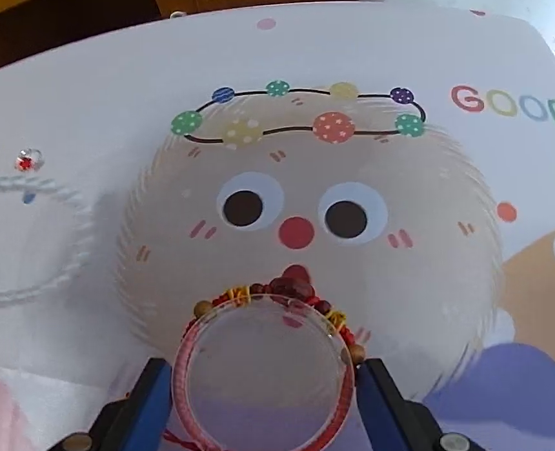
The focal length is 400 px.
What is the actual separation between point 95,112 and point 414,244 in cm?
19.3

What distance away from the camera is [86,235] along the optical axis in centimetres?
17.7

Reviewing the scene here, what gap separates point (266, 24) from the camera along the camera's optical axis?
23.7 cm

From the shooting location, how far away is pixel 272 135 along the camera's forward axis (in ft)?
0.63

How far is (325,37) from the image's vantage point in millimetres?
225

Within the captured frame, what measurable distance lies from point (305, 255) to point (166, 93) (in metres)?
0.13

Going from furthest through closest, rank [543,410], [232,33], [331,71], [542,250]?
[232,33]
[331,71]
[542,250]
[543,410]

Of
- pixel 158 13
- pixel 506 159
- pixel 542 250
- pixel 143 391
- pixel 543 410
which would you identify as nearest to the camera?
pixel 143 391

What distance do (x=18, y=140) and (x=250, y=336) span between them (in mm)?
205

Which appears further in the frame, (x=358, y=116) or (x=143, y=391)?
(x=358, y=116)

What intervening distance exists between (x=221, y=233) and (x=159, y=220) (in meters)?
0.03

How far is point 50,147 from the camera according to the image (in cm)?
21.0

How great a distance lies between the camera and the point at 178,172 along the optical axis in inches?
7.37

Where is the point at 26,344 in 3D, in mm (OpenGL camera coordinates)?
(-119, -54, -154)

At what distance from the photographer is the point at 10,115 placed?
23.3cm

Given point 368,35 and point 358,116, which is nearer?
point 358,116

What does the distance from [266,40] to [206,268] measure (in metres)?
0.15

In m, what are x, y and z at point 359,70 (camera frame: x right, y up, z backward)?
(0.046, 0.088, -0.208)

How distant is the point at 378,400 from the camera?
0.09 meters

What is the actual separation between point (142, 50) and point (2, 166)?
4.77 inches

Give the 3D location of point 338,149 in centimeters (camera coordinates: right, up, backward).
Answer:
(2.9, 3.6, -18.4)

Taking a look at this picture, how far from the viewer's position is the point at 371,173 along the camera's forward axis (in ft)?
0.58

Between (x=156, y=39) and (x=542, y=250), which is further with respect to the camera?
(x=156, y=39)
